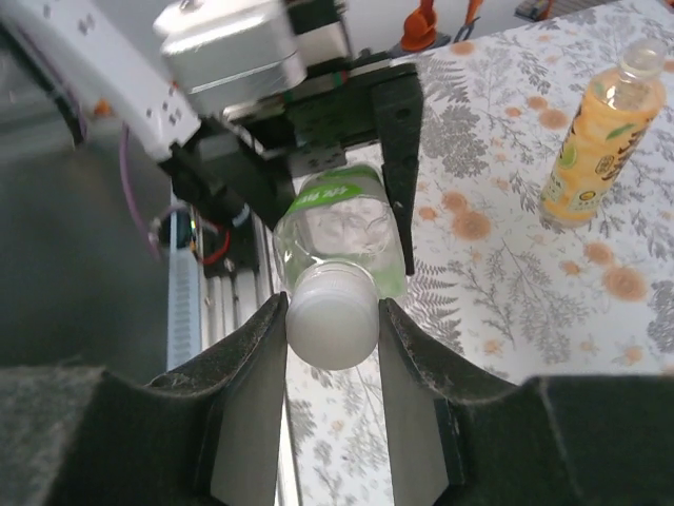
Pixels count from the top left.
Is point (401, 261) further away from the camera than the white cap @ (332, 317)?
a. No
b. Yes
b.
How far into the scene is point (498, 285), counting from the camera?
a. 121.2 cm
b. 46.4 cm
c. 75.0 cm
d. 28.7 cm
b.
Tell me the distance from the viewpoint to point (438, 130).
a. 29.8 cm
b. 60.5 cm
b.
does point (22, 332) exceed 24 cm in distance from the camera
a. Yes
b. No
a.
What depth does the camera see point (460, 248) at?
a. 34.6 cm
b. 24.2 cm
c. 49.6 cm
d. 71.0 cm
c.
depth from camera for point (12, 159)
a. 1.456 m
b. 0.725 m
b.
